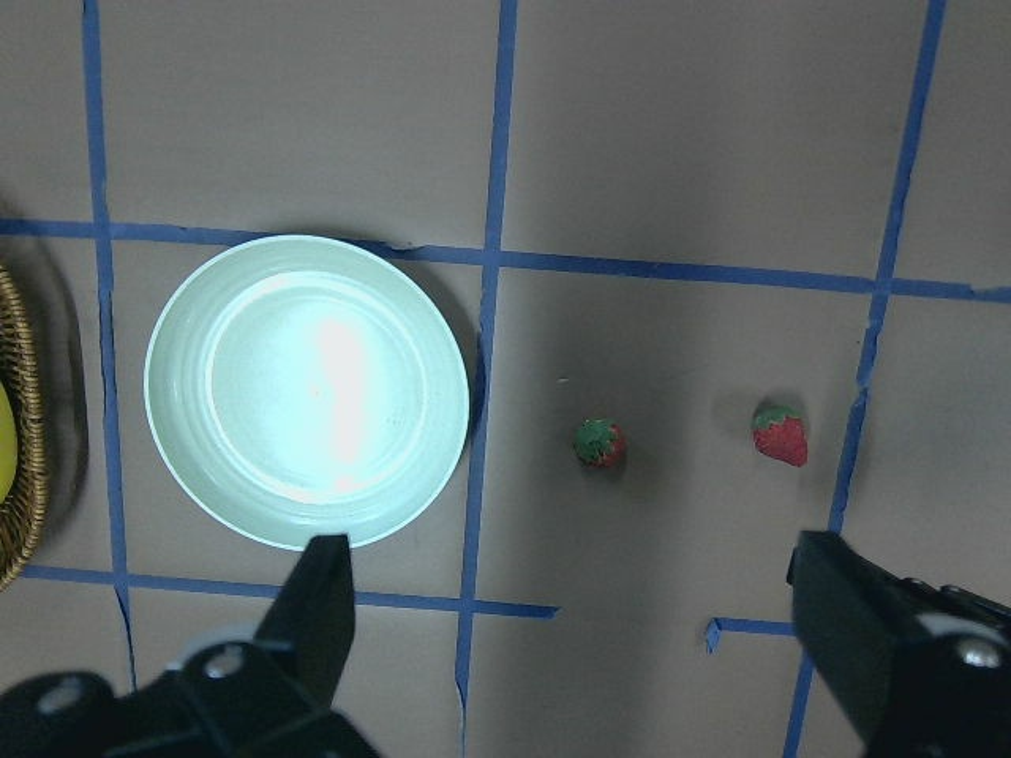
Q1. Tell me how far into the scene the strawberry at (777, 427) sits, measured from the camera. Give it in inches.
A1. 17.4

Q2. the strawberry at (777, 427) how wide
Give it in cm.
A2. 2.9

